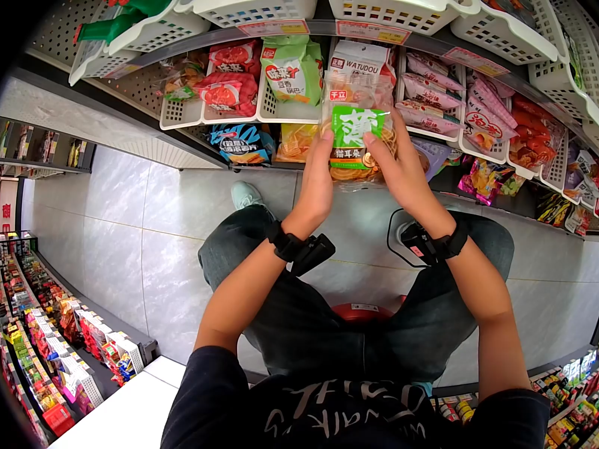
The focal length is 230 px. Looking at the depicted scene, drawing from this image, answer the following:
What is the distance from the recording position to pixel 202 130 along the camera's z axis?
1.990 feet

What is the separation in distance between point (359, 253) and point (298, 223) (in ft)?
2.095

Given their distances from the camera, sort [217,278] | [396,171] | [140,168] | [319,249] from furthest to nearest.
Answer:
[140,168] > [217,278] > [319,249] > [396,171]

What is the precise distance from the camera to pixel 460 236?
242 mm

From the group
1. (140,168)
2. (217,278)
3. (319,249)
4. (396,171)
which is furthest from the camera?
(140,168)

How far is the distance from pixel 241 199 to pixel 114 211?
3.163ft

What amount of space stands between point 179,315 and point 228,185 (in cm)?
69.4

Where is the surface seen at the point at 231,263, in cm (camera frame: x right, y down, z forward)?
(-11.0, 6.1, 35.4)

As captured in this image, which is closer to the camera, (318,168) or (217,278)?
(318,168)

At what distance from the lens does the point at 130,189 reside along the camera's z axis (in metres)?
1.046

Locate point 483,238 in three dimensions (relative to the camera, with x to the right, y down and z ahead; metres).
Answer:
(0.311, 0.019, 0.298)

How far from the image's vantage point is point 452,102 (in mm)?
288

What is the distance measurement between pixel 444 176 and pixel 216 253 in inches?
28.55

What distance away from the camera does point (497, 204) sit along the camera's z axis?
61.3 centimetres

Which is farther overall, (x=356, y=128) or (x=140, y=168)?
(x=140, y=168)

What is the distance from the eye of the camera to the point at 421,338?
0.362m

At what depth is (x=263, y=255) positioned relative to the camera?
0.298m

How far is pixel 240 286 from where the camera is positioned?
29.6 centimetres

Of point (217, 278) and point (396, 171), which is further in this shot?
point (217, 278)

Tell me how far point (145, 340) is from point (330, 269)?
3.747 ft

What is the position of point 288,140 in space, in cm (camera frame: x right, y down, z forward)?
(-3.8, -25.0, 65.4)

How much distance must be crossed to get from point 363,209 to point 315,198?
2.194 ft

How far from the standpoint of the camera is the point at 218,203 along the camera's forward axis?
932 millimetres
